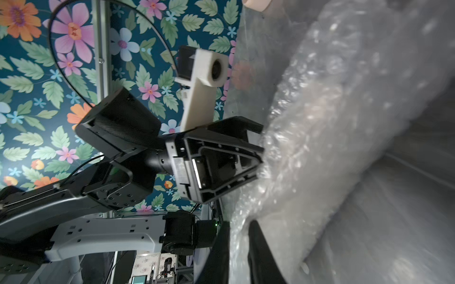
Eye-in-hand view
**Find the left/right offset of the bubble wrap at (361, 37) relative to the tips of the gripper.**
right by 0.045m

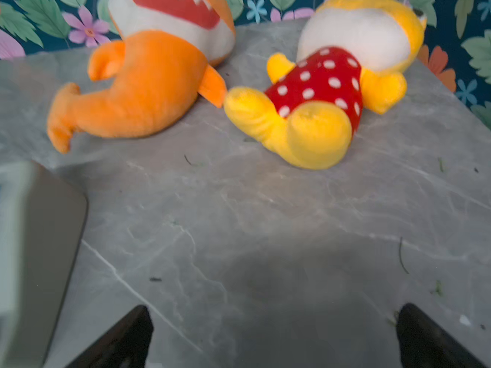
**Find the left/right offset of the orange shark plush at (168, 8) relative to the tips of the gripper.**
left by 0.090m

